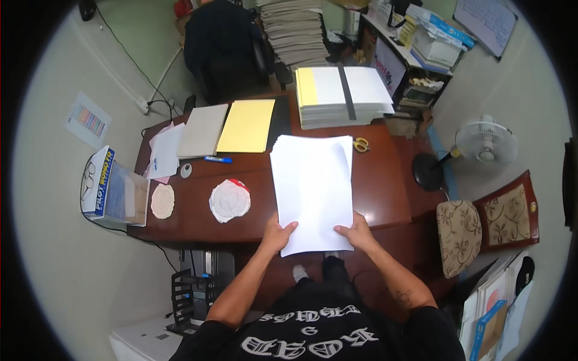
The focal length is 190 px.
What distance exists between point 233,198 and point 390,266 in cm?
55.8

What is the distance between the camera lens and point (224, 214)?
2.125 ft

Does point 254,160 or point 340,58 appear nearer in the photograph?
point 254,160

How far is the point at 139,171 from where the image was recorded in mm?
767

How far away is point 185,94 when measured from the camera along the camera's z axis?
1153mm

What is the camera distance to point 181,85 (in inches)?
43.96

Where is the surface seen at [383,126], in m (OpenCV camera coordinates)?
(0.389, -0.251, 0.713)

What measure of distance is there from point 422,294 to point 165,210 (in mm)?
956

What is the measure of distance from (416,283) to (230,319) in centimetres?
42.2

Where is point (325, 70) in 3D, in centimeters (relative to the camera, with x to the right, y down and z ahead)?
(12.5, -45.2, 62.7)

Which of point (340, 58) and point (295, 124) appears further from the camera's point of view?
point (340, 58)

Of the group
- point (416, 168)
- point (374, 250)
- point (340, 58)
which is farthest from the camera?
point (340, 58)

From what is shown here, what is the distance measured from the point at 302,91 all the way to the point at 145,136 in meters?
1.004

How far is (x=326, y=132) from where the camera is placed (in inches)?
28.30

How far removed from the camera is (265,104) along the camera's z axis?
788 millimetres

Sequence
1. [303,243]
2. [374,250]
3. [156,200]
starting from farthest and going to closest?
[156,200] > [303,243] > [374,250]

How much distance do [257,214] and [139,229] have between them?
662mm

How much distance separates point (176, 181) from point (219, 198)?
268 mm

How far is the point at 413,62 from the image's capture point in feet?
2.991

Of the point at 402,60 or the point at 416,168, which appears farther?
the point at 416,168

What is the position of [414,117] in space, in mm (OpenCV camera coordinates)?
(1160, -641, 1423)

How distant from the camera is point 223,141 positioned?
745 mm

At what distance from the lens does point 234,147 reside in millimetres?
730
